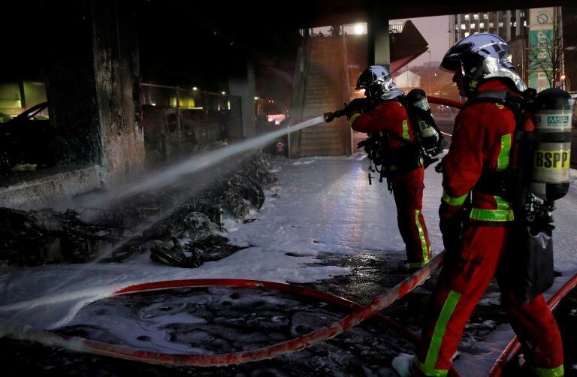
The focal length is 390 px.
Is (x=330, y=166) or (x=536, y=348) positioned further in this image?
(x=330, y=166)

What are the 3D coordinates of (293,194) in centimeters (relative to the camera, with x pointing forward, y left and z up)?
(872, -11, -13)

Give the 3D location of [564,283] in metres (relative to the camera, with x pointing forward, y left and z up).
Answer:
(3.68, -2.58, -0.89)

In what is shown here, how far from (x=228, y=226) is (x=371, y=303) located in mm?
4021

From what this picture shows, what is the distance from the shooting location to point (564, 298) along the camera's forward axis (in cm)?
353

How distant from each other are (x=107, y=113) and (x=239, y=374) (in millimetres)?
5528

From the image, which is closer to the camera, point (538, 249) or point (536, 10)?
point (538, 249)

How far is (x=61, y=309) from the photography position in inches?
133

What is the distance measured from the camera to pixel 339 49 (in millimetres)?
18938

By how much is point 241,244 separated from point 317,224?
1403 mm

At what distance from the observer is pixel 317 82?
1742 cm

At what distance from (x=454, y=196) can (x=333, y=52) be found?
59.6 feet

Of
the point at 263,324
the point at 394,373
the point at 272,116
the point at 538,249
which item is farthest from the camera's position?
the point at 272,116

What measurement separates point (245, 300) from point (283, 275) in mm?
673

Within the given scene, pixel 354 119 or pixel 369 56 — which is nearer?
pixel 354 119

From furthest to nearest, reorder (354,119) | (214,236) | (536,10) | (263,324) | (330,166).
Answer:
(536,10)
(330,166)
(214,236)
(354,119)
(263,324)

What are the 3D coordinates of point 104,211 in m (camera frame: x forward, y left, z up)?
(5.64, 2.64, -0.33)

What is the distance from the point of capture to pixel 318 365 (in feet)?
8.63

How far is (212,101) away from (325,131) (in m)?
6.26

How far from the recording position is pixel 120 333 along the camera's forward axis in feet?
9.98

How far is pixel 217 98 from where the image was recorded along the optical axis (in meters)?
17.6

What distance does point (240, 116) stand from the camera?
17.6m

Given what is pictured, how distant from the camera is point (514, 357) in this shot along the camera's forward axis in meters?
2.64
